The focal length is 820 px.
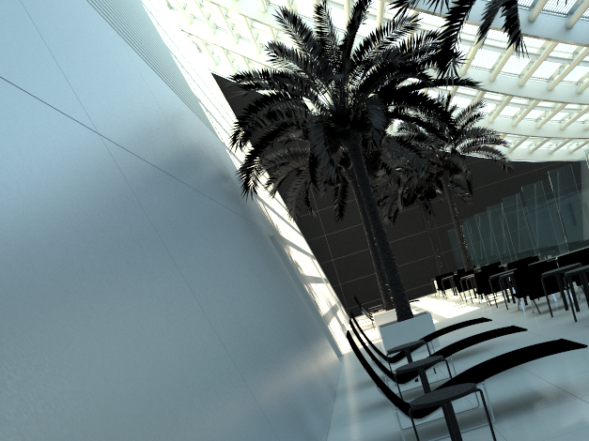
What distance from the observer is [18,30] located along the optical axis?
6.04 m

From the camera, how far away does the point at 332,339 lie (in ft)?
63.9

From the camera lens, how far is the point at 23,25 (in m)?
6.28

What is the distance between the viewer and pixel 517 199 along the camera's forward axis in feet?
76.9

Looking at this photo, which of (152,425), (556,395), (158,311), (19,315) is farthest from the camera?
(556,395)

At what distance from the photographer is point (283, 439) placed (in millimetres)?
6499

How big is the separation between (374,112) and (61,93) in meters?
8.78

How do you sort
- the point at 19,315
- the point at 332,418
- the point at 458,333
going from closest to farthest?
the point at 19,315
the point at 332,418
the point at 458,333

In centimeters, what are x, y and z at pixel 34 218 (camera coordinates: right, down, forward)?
(-120, 0, 397)

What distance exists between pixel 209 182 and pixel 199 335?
667 centimetres

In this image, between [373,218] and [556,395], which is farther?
[373,218]

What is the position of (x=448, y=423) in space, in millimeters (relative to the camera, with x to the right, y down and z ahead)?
(1293, 1686, 6674)

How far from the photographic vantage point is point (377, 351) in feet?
40.4

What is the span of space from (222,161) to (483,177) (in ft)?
83.6

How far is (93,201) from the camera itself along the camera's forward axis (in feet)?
17.1

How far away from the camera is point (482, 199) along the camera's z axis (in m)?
40.1

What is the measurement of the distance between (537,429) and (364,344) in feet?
12.9

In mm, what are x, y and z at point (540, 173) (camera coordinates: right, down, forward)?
(11810, -2274, 39948)

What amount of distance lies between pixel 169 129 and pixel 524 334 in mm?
6218

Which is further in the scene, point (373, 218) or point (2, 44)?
point (373, 218)

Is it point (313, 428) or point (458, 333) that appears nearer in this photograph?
point (313, 428)

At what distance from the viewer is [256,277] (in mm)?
11337

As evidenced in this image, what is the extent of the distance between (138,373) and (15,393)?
4.39 ft
